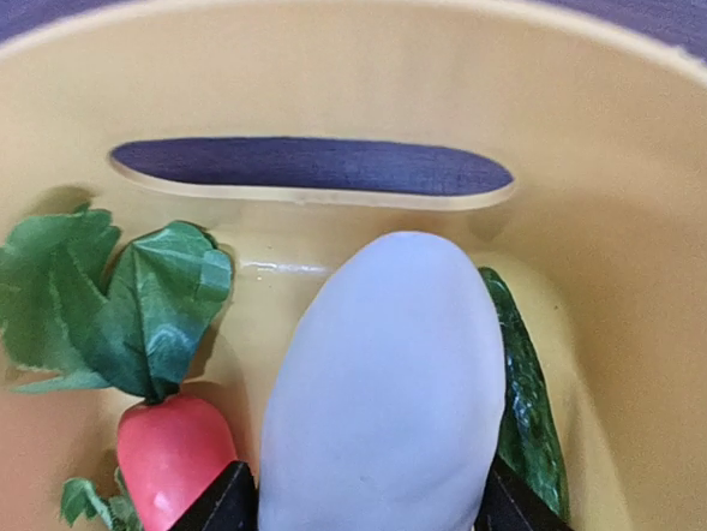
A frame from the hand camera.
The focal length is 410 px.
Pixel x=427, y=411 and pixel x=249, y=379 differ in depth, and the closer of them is pixel x=427, y=411.
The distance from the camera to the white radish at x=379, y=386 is 7.3 cm.
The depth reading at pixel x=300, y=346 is 8.0 cm.
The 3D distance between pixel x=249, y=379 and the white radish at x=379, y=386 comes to 9.3 cm.
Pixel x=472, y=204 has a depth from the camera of 8.7 cm.
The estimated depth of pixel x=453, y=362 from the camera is 7.6 cm.
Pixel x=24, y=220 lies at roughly 7.9 cm from the camera.
